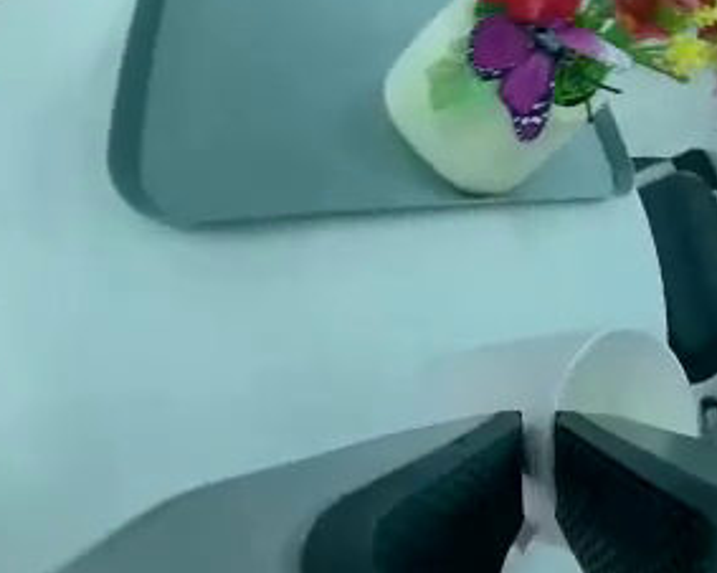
Camera-to-spot at pixel (538, 186) range?
(1) 0.222 m
(2) 0.072 m
(3) 0.127 m
(1) 0.222 m

Which object has the greater depth, the spot at pixel (472, 112) or the spot at pixel (642, 475)?
(1) the spot at pixel (472, 112)
(2) the spot at pixel (642, 475)
(1) the spot at pixel (472, 112)

How far into the scene is the spot at pixel (399, 267), counting from the camera?
(1) 0.327 m
(2) 0.550 m
(3) 0.194 m
(4) 0.925 m
(3) 0.194 m

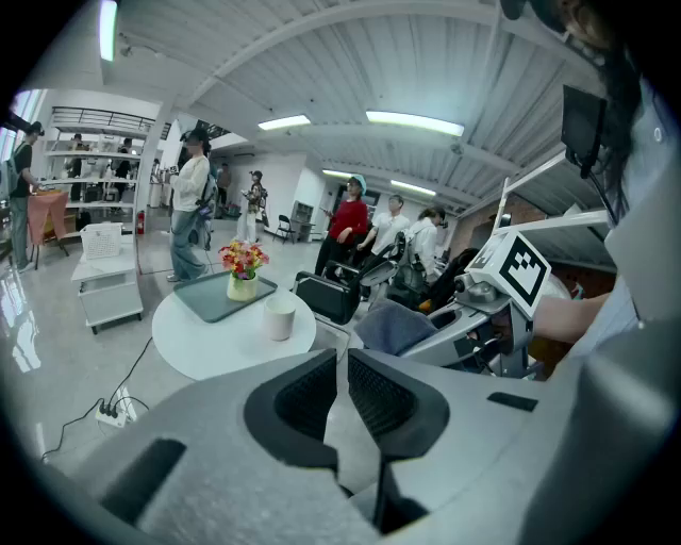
Camera-to-spot at pixel (339, 347) range?
(1) 0.624 m
(2) 1.353 m
(2) 1.353 m

Which object has the greater depth, the spot at pixel (430, 307) or the spot at pixel (438, 146)?
(1) the spot at pixel (430, 307)
(2) the spot at pixel (438, 146)
(2) the spot at pixel (438, 146)

How far into the scene is the spot at pixel (311, 132), counting from the camera?
(1) 0.954 m
(2) 1.671 m
(3) 2.928 m
(4) 0.545 m
(3) 2.928 m

